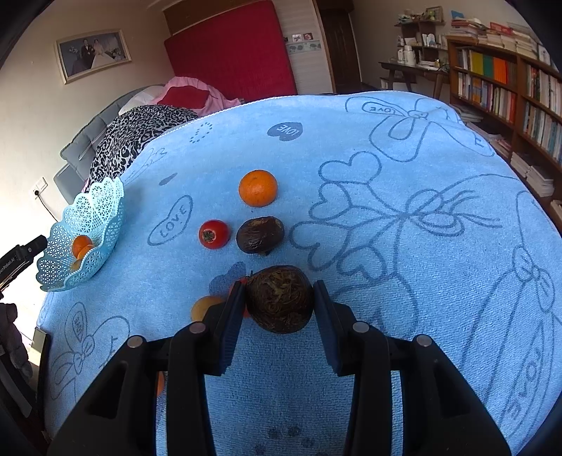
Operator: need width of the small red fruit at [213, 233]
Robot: 2.8 centimetres
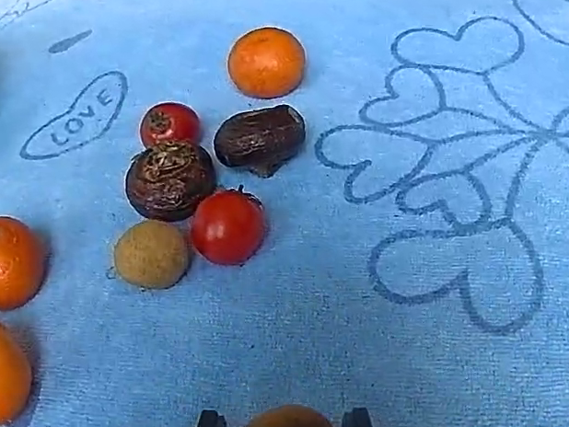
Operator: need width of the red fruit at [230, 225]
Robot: 2.7 centimetres
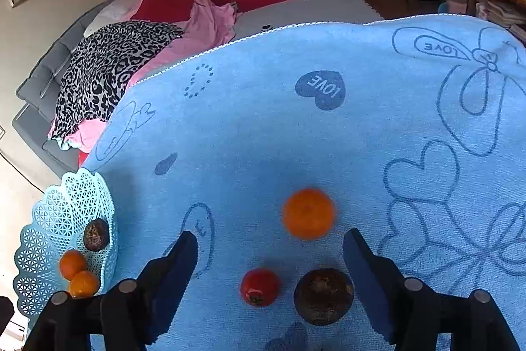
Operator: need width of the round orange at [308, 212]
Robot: 3.9 centimetres
